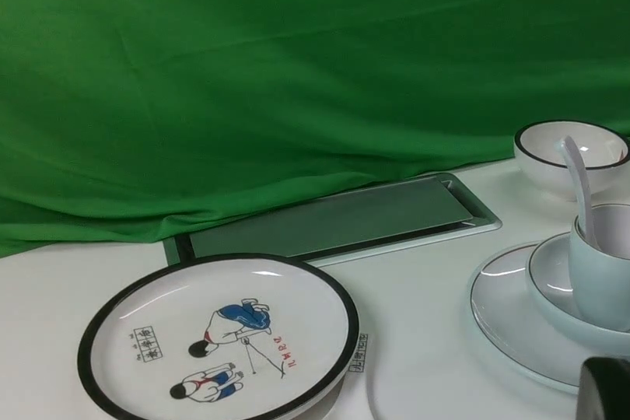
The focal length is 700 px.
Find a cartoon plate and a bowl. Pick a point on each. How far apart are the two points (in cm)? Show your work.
Cartoon plate: pixel (217, 348), depth ~ 50.2 cm
Bowl: pixel (604, 146), depth ~ 71.0 cm
Offset in the image plane ~ 37.8 cm
Depth offset = 71.0 - 50.2 = 20.8 cm
Straight-line distance = sqrt(offset in the image plane**2 + depth offset**2) = sqrt(37.8**2 + 20.8**2) = 43.1 cm
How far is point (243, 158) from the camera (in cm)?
66.1
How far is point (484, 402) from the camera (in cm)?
47.1
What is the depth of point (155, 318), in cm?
52.6
